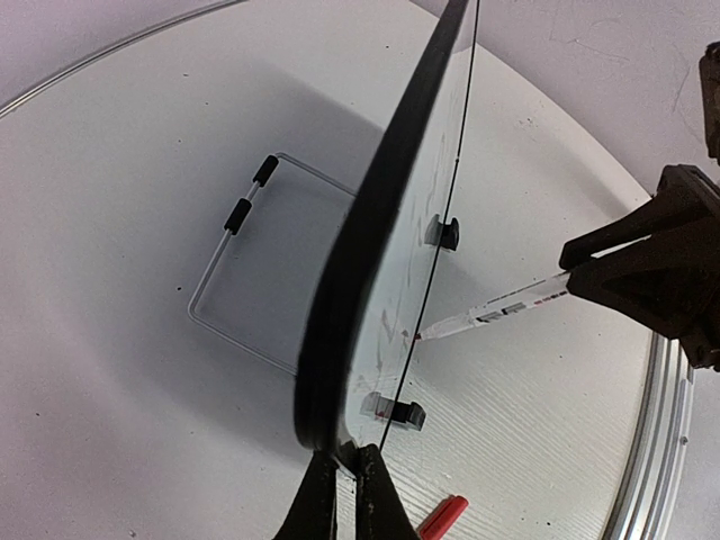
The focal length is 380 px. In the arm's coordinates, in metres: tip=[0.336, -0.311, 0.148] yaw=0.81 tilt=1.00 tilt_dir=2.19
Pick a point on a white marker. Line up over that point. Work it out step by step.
White marker: at (541, 293)
Spot straight below the gripper: (284, 460)
Error right in the image ≈ 0.098 m
Error up in the image ≈ 0.070 m
Image right, in the arm's axes = (cos(yaw), sin(yaw)) = (cos(0.81), sin(0.81)) = (0.689, 0.724)
Image up, in the arm's axes = (-sin(yaw), cos(yaw)) = (-0.724, 0.689)
Move = error right × image right + error up × image up = 0.098 × (0.689, 0.724) + 0.070 × (-0.724, 0.689) = (0.017, 0.119) m
New position = tip + move = (0.336, -0.311) + (0.017, 0.119) = (0.353, -0.192) m
Length of the move = √(0.017² + 0.119²) = 0.120 m
Lined up to begin with (within 0.02 m)? 0.120 ≥ 0.02, so no
